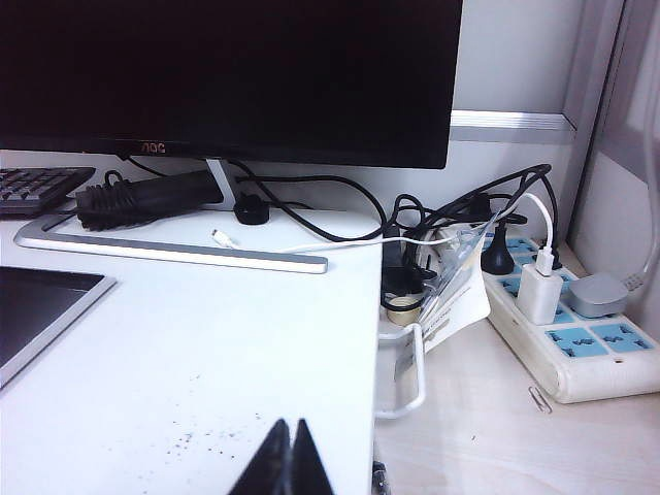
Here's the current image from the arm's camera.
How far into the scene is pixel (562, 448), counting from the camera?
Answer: 12.2 inches
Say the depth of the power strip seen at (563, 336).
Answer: 14.4 inches
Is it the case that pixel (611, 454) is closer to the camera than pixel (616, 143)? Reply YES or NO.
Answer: YES
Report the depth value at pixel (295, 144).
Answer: 16.6 inches
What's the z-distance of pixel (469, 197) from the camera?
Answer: 23.1 inches
